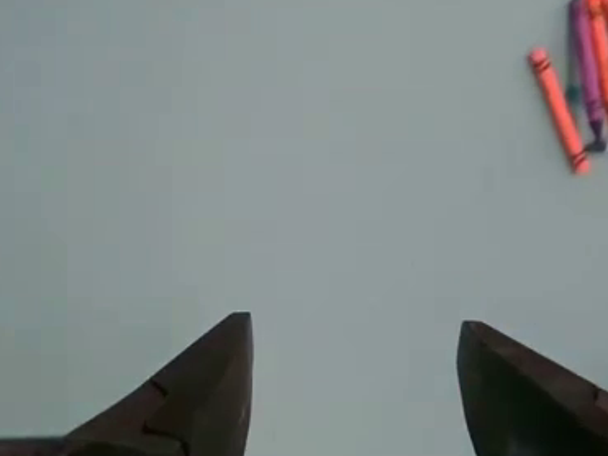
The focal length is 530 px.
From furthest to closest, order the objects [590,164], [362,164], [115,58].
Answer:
1. [590,164]
2. [362,164]
3. [115,58]

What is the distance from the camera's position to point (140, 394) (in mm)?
68

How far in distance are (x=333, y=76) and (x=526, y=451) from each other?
234 millimetres

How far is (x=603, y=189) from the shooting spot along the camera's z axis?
341 mm

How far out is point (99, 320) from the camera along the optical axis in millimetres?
231

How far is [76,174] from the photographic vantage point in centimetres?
23.3

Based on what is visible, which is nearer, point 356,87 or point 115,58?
point 115,58

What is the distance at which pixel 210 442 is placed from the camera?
70mm

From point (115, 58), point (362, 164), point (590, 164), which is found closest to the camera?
point (115, 58)

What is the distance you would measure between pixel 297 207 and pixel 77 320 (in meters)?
0.12

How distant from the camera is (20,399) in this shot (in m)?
0.22

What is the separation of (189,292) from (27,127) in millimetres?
100

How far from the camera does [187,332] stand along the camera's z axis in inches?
9.60

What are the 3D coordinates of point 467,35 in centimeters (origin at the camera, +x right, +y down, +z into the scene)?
(9.6, -11.2, 31.2)

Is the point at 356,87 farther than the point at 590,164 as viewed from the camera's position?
No

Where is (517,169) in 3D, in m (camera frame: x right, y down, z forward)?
(0.128, -0.035, 0.318)

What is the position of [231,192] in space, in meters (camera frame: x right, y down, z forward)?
(-0.035, -0.017, 0.257)

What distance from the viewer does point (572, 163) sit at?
13.08 inches

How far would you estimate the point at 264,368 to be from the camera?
0.26 meters

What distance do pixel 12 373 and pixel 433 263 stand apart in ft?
0.70

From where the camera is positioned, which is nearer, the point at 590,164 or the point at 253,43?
the point at 253,43

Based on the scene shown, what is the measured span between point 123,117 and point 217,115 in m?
0.04

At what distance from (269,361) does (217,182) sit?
9.0cm
